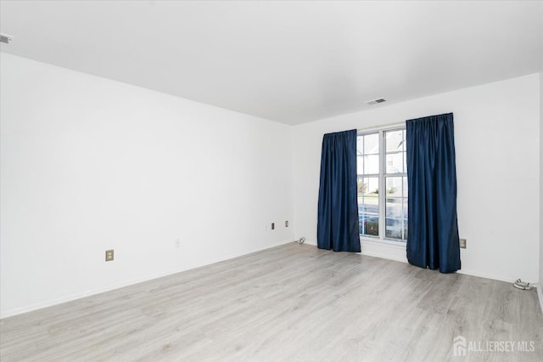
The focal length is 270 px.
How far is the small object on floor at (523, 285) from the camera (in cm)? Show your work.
Edges: (513, 281), (531, 288)
True span ≈ 22.4 cm
Span in the image = sqrt((531 - 513)^2 + (288 - 281)^2) = 19 px
Distance = focal length * true span / span in the image = 270 * 22.4 / 19 = 318.3 cm
